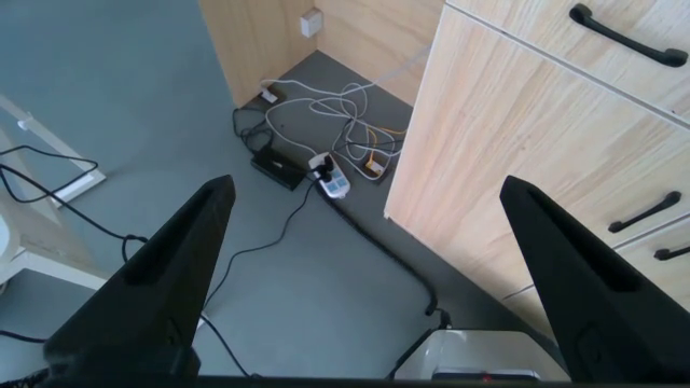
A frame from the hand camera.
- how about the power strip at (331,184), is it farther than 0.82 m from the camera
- yes
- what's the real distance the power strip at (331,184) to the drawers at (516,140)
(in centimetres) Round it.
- ~65 cm
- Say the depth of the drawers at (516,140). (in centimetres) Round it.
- The drawers at (516,140) sits about 61 cm away.
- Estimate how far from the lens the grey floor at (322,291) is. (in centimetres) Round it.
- Roughly 104 cm.
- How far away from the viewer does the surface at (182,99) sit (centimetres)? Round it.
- About 132 cm from the camera.
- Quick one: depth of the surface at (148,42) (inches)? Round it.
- Looks like 57 in.
